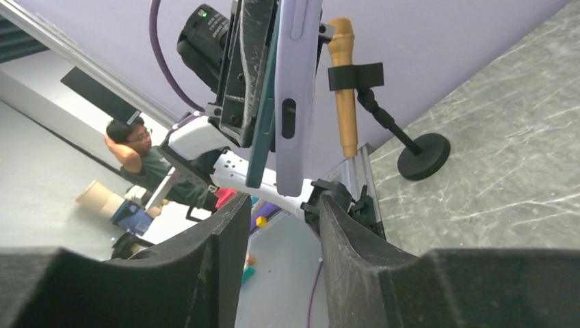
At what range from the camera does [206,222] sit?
0.104m

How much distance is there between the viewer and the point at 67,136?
299.2 centimetres

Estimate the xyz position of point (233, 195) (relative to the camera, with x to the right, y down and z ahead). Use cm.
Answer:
(-29.7, 15.9, 142.5)

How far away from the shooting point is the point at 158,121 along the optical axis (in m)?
0.768

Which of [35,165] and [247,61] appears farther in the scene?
[35,165]

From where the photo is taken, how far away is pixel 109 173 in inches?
121.16

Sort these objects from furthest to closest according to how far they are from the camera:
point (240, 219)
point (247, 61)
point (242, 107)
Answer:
point (242, 107)
point (247, 61)
point (240, 219)

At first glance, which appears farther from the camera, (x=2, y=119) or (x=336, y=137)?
(x=2, y=119)

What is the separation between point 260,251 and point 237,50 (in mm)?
792

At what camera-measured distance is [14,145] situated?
8.800 ft

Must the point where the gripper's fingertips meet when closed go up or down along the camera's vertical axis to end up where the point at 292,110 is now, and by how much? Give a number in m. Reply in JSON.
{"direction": "up", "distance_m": 0.039}

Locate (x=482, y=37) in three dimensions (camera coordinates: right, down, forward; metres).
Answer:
(0.395, -0.264, 0.620)

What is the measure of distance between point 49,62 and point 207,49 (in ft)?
12.359

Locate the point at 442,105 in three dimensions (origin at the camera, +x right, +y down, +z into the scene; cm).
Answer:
(32.3, -12.6, 65.1)

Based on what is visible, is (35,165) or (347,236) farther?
(35,165)

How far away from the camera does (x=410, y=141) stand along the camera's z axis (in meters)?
0.573

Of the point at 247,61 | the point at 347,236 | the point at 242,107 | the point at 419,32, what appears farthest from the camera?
the point at 419,32

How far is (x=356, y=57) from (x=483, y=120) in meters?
0.291

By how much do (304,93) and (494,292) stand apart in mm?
90

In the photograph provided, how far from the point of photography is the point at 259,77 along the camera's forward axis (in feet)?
0.576

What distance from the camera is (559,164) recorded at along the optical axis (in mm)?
383

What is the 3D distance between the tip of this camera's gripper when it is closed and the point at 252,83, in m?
0.072

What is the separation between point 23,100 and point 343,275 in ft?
12.656

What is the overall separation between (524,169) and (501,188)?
0.128 ft

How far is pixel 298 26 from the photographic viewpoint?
9.5cm

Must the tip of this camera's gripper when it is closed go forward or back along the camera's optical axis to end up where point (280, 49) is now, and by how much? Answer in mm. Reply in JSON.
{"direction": "back", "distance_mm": 49}

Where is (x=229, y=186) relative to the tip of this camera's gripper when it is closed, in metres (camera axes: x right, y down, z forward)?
(-0.117, 0.026, 0.403)
